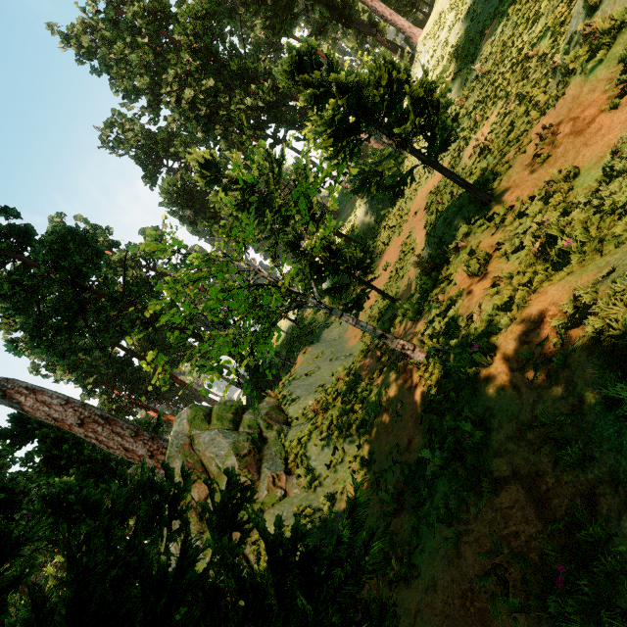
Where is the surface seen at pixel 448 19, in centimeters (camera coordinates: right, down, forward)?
(1104, -2414, 2570)

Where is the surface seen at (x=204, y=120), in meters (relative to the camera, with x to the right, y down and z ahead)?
(-11.64, -20.51, 33.41)

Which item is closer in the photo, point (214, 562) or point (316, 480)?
point (214, 562)

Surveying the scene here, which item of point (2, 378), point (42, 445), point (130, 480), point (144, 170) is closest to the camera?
point (2, 378)

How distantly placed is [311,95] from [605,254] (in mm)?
6517

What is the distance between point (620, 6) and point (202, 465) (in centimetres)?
1664

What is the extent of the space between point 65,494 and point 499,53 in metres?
22.1

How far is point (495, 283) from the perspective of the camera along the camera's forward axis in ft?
20.2

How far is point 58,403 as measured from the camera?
14883mm

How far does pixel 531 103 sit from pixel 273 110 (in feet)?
102

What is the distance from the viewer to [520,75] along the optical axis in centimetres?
1130

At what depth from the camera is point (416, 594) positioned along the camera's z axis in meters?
4.73

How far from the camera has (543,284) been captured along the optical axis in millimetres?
5035

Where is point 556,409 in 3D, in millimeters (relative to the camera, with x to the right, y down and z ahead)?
(3044, 1207, 3920)

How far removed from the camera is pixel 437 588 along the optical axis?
4.41m

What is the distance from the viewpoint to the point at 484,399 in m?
5.03

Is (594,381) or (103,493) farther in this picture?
(103,493)

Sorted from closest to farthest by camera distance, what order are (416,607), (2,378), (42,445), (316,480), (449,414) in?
(416,607), (449,414), (316,480), (2,378), (42,445)

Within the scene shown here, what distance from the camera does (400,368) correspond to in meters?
9.41

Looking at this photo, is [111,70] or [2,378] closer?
[2,378]

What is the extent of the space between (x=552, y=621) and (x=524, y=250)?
18.3ft

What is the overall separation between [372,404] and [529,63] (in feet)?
42.9

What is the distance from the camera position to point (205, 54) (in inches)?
1278
